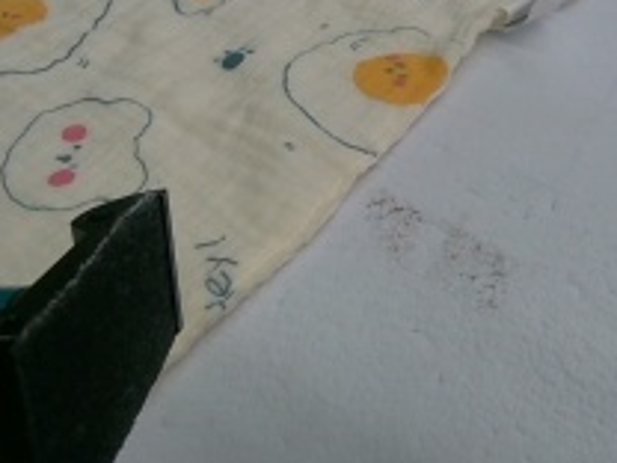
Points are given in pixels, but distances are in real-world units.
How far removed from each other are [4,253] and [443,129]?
0.478ft

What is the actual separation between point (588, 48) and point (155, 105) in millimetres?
173

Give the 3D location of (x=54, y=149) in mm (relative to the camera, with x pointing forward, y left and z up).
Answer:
(228, 86, 28)

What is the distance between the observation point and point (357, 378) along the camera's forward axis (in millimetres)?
165

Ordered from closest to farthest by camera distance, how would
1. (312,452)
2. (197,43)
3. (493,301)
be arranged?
(312,452), (493,301), (197,43)

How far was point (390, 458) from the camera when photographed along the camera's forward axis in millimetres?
152

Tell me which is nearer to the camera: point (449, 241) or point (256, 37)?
point (449, 241)

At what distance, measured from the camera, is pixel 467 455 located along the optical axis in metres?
0.151

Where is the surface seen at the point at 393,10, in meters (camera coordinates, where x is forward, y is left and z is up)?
(0.276, -0.037, 0.097)

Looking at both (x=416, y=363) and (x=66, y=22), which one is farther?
(x=66, y=22)

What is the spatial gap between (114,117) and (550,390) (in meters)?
0.172

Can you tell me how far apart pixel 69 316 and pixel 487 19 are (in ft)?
0.789

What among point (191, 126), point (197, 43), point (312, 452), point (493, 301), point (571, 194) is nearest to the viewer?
point (312, 452)

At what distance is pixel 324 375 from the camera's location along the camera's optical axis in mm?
166

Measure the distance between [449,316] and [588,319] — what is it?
3.8 cm

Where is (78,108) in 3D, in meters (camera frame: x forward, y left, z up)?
(0.241, 0.083, 0.045)

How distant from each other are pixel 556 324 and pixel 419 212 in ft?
0.175

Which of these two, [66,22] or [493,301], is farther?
[66,22]

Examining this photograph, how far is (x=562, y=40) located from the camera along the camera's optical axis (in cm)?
25.5

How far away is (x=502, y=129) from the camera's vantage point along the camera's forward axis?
0.223 meters

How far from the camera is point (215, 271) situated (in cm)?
19.0

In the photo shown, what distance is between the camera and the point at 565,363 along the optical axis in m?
0.163

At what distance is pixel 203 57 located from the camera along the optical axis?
0.259m
